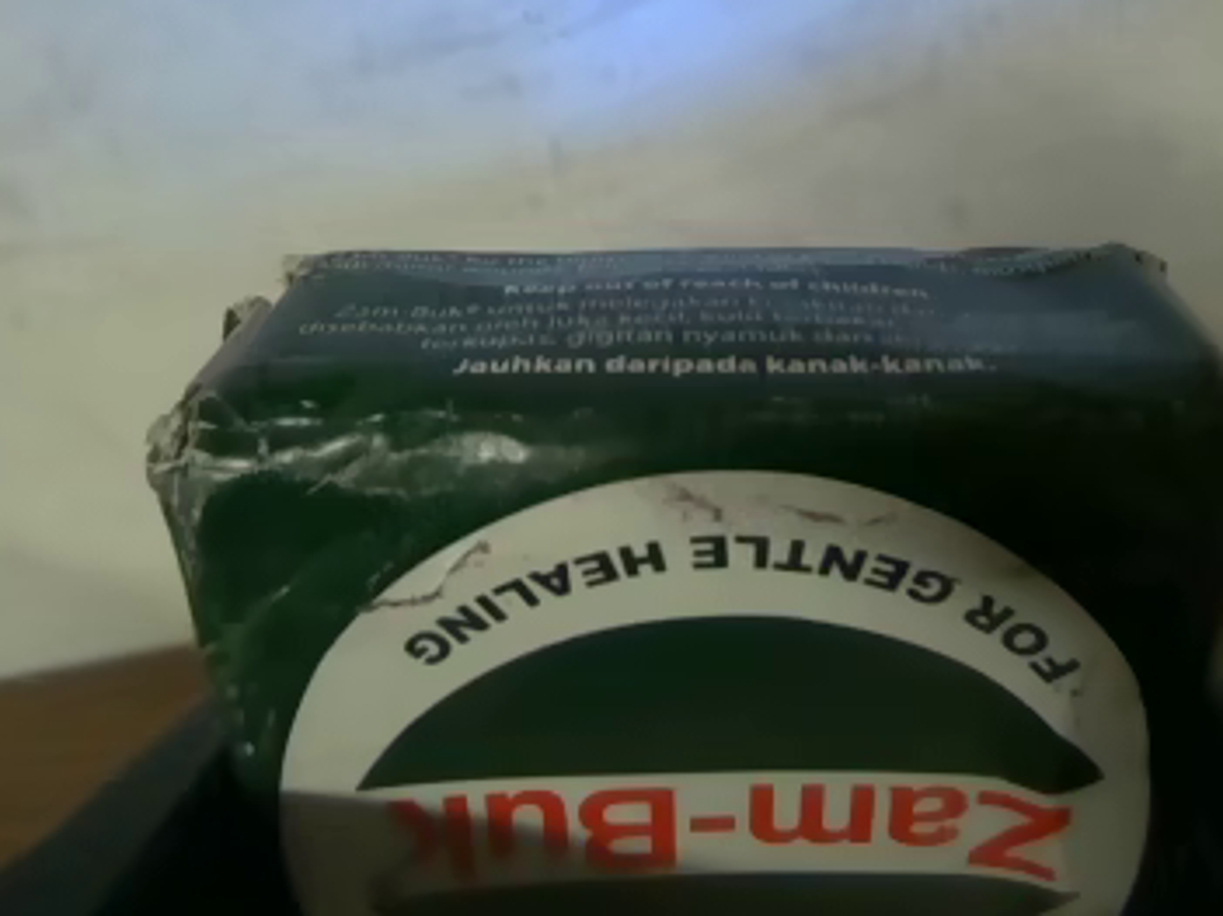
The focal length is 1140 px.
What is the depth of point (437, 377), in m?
0.06
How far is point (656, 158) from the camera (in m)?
0.18
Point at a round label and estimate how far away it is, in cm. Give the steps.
Position in the image: (726, 701)
Edge pixels: (304, 700), (1141, 700)
Apparent span = 1141 - 304 = 837 px
Actual span ~ 4.8 cm
Depth = focal length * actual span / apparent span = 1140 * 4.8 / 837 = 6.5 cm
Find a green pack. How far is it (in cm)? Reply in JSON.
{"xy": [716, 552], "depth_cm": 6.2}
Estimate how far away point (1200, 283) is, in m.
0.20
